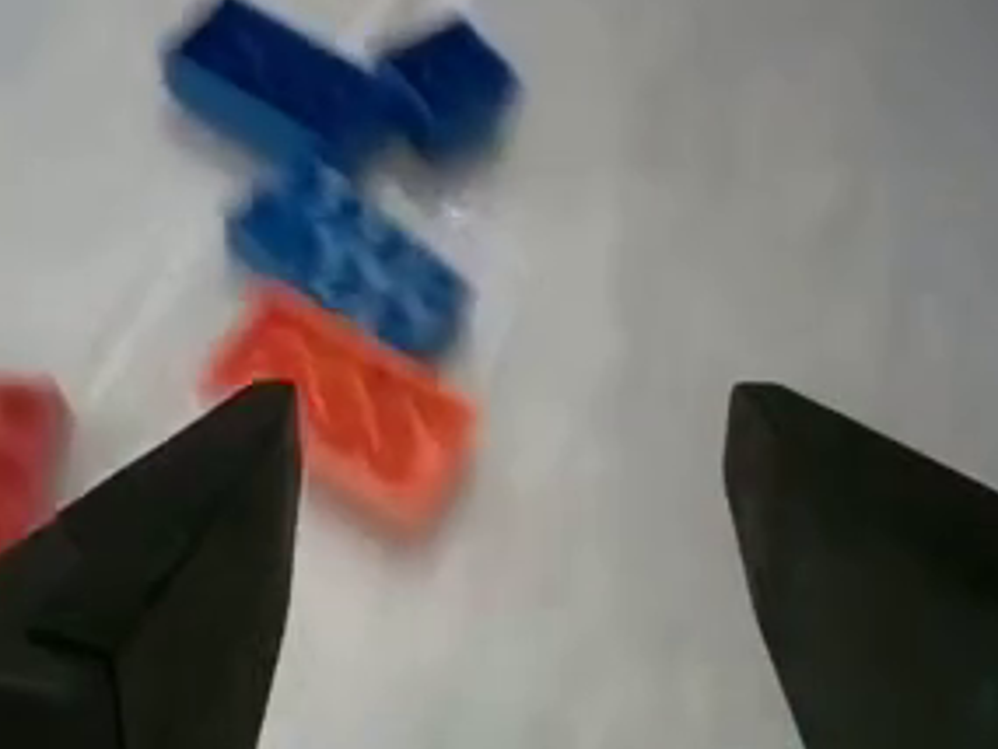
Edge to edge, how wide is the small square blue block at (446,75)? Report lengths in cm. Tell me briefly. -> Probably around 3.6 cm.
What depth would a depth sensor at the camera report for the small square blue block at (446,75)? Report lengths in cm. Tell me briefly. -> Around 33.1 cm.
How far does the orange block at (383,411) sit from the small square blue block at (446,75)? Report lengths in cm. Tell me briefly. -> Around 10.7 cm.
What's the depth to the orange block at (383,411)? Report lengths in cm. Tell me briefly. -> Somewhere near 27.6 cm.
